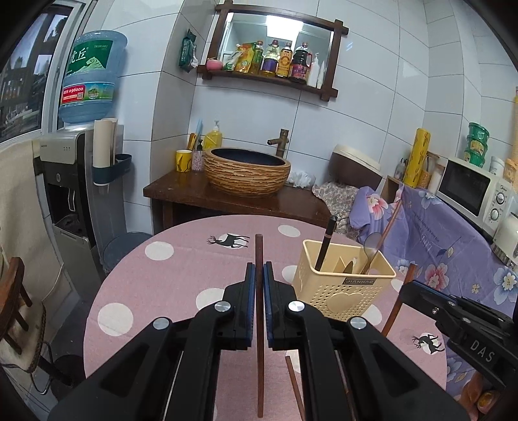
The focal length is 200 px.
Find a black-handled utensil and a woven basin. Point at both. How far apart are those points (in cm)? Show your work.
Black-handled utensil: pixel (327, 243), depth ≈ 19.0 cm
Woven basin: pixel (247, 176), depth ≈ 70.4 cm
Difference across the image ≈ 20.6 cm
Depth difference = 70.4 - 19.0 = 51.4 cm
Distance = sqrt(difference across the image^2 + depth difference^2) = sqrt(20.6^2 + 51.4^2) = 55.4 cm
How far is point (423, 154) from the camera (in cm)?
79.6
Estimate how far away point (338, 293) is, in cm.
23.6
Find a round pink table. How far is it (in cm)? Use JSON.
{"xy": [168, 291], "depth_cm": 32.2}
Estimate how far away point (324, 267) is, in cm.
29.5
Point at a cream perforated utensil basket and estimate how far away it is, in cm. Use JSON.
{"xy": [343, 288], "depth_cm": 23.2}
